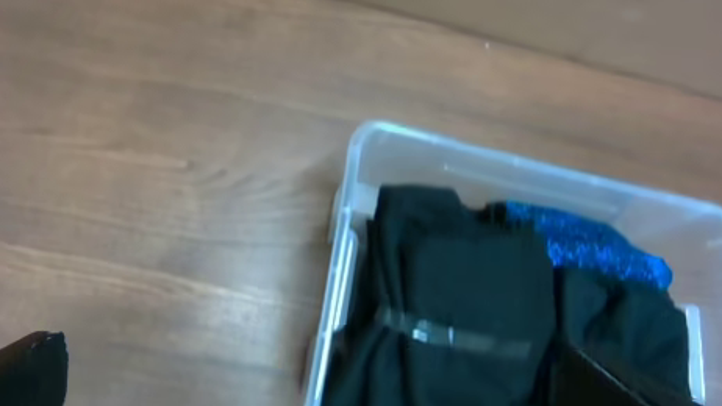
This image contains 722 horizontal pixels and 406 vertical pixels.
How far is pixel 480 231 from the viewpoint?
16.55 inches

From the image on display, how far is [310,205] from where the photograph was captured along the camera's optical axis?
0.56 metres

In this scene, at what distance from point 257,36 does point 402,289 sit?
362mm

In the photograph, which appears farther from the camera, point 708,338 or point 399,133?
point 708,338

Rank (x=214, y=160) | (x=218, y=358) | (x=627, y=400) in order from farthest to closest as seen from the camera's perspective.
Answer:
(x=214, y=160) → (x=218, y=358) → (x=627, y=400)

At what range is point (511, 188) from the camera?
1.717 feet

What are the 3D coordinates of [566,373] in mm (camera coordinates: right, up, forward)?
(37, -31, 97)

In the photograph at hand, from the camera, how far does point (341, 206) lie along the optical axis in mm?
430

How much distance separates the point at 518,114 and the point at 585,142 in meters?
0.10

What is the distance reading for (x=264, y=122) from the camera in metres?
0.57

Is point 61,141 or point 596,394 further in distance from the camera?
point 61,141

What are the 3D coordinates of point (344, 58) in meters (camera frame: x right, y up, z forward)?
(-0.022, 0.177, 0.615)

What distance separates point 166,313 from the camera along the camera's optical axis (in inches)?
19.23

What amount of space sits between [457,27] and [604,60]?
208 millimetres

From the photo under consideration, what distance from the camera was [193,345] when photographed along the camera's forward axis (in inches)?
19.20

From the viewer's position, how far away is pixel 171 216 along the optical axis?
0.51m

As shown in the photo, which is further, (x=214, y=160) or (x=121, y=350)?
(x=214, y=160)

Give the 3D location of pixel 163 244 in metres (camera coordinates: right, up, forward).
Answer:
(-0.203, -0.042, 0.503)

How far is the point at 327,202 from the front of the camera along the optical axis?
0.56 m

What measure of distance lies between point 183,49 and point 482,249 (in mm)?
397

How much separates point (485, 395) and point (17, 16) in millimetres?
607

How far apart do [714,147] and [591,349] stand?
1.465ft

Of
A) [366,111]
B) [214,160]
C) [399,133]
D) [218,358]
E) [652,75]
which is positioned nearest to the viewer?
[399,133]
